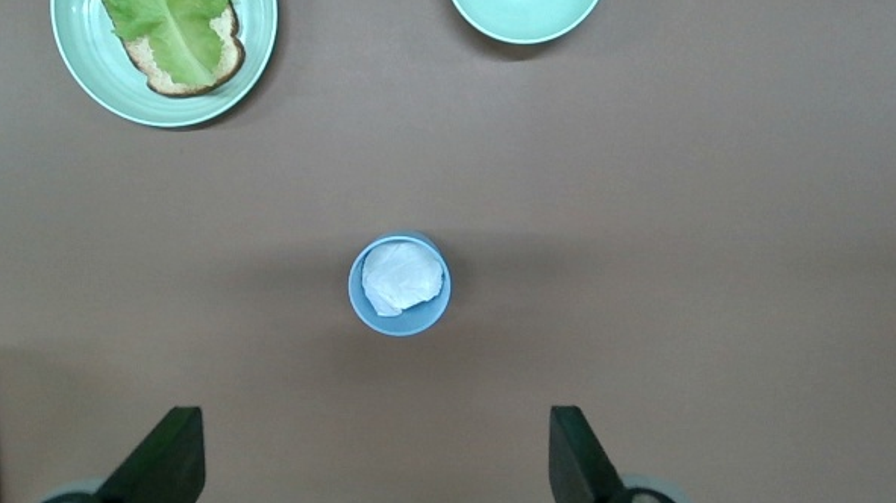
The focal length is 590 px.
The along-axis distance from the fingertips to the greyer blue cup at <422, 315> works out to 0.32 meters.
The side of the gripper that the greyer blue cup at <422, 315> is on is the right.
